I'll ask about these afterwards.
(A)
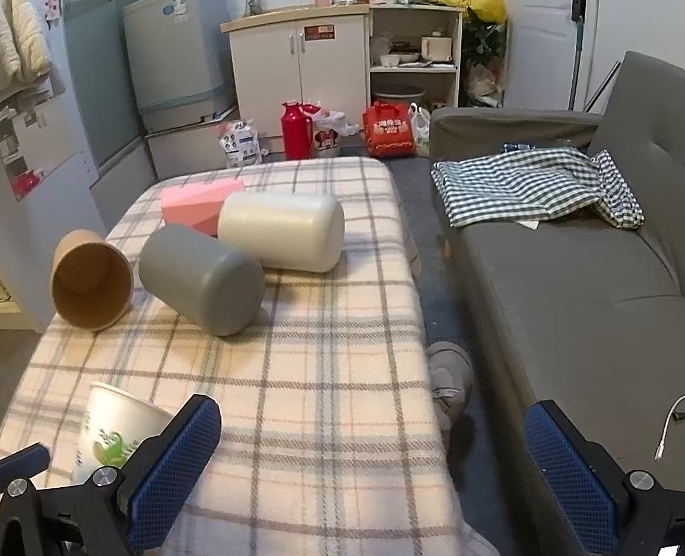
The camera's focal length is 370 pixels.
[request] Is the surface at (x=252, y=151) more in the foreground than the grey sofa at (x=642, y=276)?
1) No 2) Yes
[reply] 1) No
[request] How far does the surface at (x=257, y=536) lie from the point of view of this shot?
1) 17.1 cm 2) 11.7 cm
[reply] 1) 17.1 cm
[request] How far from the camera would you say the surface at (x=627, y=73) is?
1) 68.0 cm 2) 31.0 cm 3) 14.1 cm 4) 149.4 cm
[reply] 1) 68.0 cm
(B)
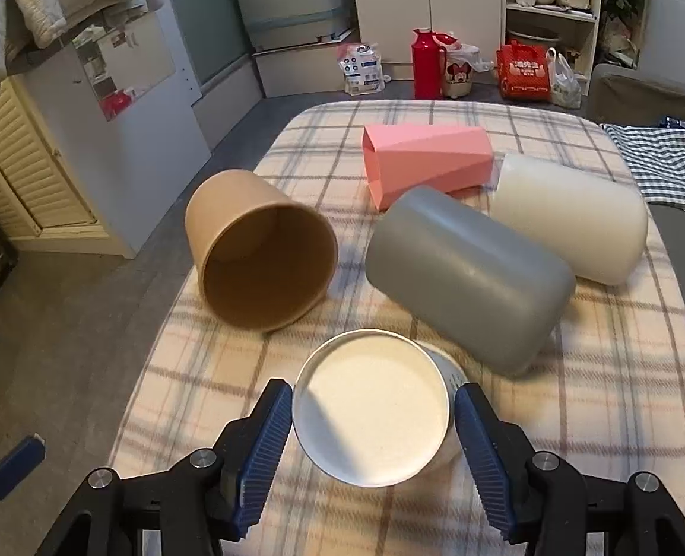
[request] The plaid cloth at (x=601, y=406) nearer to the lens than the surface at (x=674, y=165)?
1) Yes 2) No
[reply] 1) Yes
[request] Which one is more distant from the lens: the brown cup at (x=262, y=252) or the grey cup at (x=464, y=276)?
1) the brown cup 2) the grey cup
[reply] 1) the brown cup
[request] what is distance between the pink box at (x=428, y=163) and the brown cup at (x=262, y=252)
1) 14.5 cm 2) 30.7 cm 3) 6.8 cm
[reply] 1) 14.5 cm
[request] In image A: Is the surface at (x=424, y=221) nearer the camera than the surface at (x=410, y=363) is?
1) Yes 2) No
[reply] 2) No
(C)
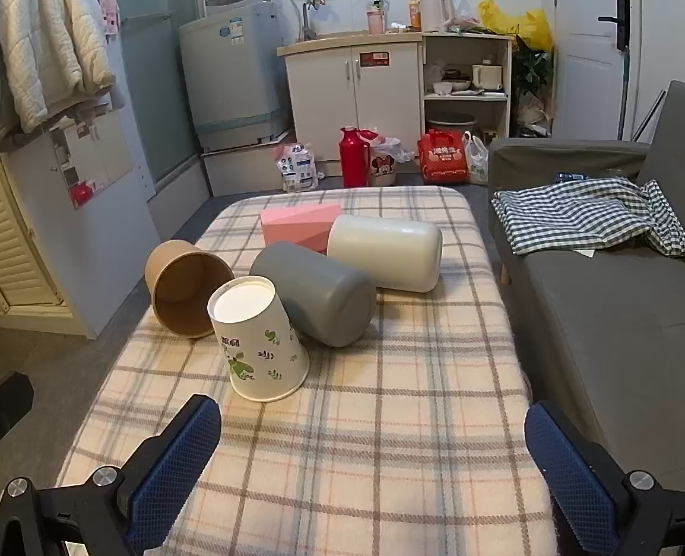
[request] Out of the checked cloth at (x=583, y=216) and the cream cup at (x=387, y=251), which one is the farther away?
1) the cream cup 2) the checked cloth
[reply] 2) the checked cloth
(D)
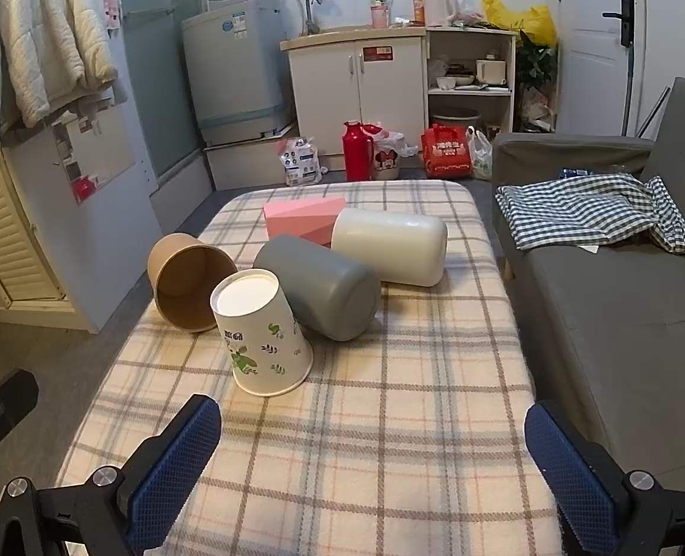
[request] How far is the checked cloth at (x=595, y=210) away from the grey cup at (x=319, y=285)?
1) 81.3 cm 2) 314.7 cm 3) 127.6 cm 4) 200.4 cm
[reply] 1) 81.3 cm
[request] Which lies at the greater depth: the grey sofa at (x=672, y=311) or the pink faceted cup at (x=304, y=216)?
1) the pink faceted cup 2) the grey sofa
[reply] 2) the grey sofa
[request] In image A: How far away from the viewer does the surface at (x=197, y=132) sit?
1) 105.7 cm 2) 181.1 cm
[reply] 2) 181.1 cm
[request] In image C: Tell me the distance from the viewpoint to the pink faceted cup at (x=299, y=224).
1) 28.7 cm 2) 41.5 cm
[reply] 2) 41.5 cm
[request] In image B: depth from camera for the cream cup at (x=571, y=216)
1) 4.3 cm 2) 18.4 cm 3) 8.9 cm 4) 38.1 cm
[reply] 2) 18.4 cm
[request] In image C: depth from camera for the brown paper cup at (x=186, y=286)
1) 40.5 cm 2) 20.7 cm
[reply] 1) 40.5 cm
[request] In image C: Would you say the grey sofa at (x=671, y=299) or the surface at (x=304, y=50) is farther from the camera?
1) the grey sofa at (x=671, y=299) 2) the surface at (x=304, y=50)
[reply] 2) the surface at (x=304, y=50)
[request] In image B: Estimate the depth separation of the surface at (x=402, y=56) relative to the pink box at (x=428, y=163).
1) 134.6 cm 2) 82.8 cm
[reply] 1) 134.6 cm
